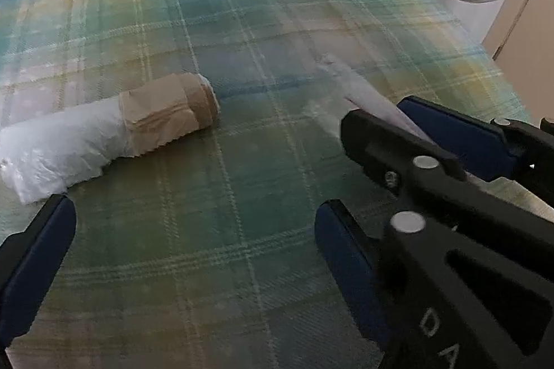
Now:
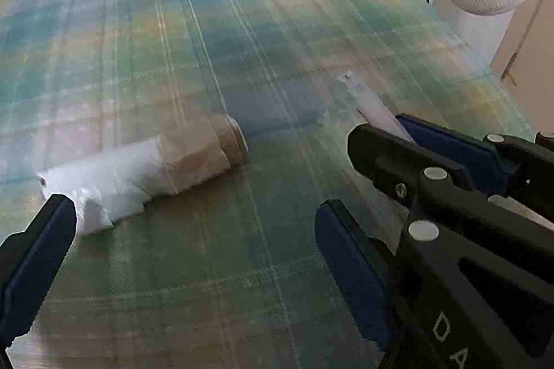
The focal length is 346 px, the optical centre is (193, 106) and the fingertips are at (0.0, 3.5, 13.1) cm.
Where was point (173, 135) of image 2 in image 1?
[137, 93]
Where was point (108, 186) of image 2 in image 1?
[64, 148]
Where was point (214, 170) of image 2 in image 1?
[180, 131]
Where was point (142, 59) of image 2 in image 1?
[111, 17]
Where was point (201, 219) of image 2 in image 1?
[164, 185]
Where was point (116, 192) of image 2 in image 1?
[73, 154]
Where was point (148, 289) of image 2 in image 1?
[104, 264]
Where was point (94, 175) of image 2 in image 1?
[50, 135]
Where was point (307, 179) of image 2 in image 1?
[284, 148]
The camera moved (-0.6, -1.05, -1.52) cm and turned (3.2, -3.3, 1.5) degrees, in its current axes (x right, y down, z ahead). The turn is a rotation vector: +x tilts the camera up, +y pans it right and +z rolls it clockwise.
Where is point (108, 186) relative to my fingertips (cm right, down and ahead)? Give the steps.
Match in image 1: (64, 148)
Lens distortion: too large to triangulate
Depth by eye ~ 14.1 cm
Right of the camera ~ -3.6 cm
Down from the camera ~ 3.4 cm
Offset = (right, down, depth) - fingertips = (-3.6, 3.4, 14.1) - (0.0, 3.5, 13.1) = (-3.6, -0.1, 1.0) cm
Is that point where the fingertips would close? maybe
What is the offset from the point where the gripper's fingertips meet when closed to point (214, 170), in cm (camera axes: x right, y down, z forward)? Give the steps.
Match in image 1: (180, 131)
Lens distortion: small
Without the rotation = (180, 131) rotated by (-3.2, 3.3, -1.5) degrees = (201, 151)
Parallax in y = 151 - 170 = -19 px
Pixels from centre = 151 - 106 = 45 px
Depth = (focal length * move down - pixels from centre * move ahead) / parallax = (346 * (-1.05) - 45 * (-1.52)) / (-19) = (-363.3 - (-68.4)) / (-19) = -294.9 / (-19) = 15.5 cm
Right of the camera = (x - centre x) * depth / focal length = (214 - 193) * 15.5 / 346 = 0.9 cm
Down from the camera = (y - centre y) * depth / focal length = (170 - 106) * 15.5 / 346 = 2.9 cm
Offset = (right, down, depth) - fingertips = (0.9, 2.9, 15.5) - (0.0, 3.5, 13.1) = (0.9, -0.6, 2.4) cm
Is that point where the fingertips would close? no
